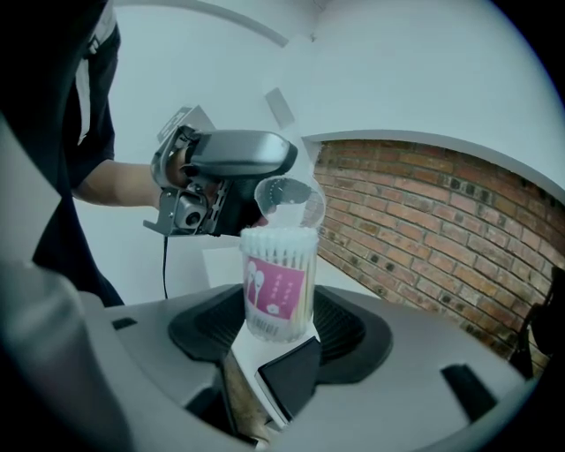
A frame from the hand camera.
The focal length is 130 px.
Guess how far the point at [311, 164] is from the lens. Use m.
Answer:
0.80 meters
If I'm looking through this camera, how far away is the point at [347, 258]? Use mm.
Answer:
640 millimeters
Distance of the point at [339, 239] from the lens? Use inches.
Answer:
27 inches
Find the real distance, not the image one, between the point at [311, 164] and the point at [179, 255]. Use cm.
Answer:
94 centimeters
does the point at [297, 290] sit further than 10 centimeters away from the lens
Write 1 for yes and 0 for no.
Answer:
0
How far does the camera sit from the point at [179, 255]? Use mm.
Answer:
608 millimeters
